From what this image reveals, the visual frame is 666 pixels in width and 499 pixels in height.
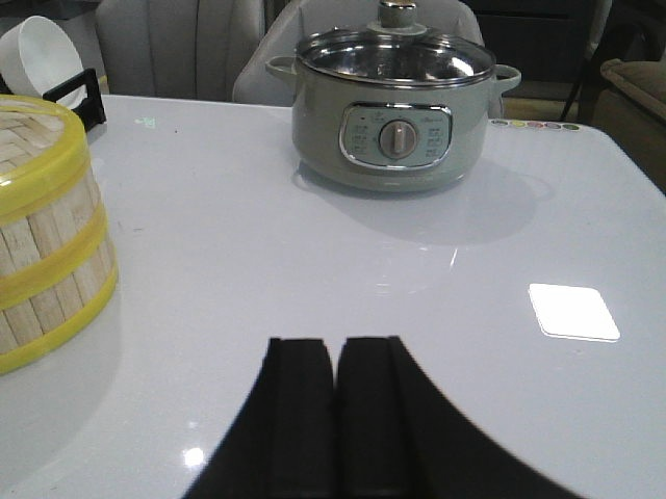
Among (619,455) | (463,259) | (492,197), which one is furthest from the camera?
(492,197)

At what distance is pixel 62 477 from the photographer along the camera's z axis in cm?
31.1

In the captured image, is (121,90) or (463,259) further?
(121,90)

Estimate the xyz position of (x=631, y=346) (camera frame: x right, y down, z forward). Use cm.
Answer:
(24.5, 8.9, 42.0)

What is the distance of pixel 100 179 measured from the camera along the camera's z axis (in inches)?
24.45

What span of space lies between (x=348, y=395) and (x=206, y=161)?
612 millimetres

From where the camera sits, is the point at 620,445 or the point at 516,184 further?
the point at 516,184

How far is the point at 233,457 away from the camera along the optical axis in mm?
78

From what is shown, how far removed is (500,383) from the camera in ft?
1.25

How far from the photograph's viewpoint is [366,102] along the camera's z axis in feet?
1.76

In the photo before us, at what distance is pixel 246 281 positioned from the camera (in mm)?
471

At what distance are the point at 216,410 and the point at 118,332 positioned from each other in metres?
0.12

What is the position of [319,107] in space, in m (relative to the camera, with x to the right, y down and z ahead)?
(-0.011, -0.144, 0.568)

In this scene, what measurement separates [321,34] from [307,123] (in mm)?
132

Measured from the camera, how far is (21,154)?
35.3 centimetres

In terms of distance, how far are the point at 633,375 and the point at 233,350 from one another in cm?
30.7

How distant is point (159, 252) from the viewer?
503mm

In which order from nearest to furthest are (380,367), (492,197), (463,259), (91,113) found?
1. (380,367)
2. (463,259)
3. (492,197)
4. (91,113)

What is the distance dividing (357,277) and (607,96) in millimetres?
1399

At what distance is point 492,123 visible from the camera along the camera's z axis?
830mm

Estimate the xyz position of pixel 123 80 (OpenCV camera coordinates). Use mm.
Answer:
(-573, -436, 1434)

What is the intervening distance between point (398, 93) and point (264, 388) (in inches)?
18.64

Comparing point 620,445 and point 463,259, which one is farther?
point 463,259
